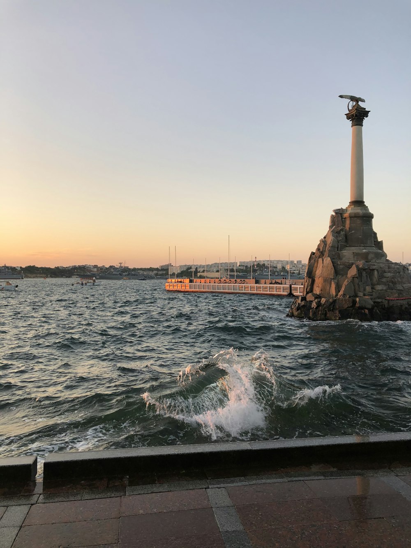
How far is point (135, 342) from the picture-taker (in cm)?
1920

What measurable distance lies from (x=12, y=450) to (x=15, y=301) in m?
56.9

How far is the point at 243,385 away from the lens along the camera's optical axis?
8648 millimetres

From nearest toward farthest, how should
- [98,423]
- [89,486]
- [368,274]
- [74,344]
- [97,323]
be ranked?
[89,486]
[98,423]
[74,344]
[97,323]
[368,274]

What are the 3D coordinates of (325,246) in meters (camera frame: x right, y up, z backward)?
(11.63, 2.71, -37.69)

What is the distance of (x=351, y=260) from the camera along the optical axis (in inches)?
1394

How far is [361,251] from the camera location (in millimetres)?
35500

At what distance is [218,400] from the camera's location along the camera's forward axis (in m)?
8.34

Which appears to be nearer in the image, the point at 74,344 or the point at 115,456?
the point at 115,456

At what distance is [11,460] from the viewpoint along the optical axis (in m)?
4.25

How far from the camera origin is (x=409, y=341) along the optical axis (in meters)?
20.6

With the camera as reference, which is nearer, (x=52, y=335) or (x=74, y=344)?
(x=74, y=344)

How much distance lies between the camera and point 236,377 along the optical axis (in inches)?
357

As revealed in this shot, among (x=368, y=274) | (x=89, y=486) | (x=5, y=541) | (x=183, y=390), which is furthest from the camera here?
(x=368, y=274)

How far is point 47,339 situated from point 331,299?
23118 mm

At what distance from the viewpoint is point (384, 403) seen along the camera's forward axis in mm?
9180

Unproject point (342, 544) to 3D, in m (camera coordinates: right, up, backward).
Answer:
(1.12, -2.20, -3.17)

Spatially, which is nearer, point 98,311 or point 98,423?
point 98,423

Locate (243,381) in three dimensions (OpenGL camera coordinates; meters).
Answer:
(0.86, -2.45, -8.85)

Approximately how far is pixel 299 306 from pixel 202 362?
2547 cm

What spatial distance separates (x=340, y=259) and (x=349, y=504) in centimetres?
3441

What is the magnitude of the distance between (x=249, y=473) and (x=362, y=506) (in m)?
1.22

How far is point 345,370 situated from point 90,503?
11306 millimetres
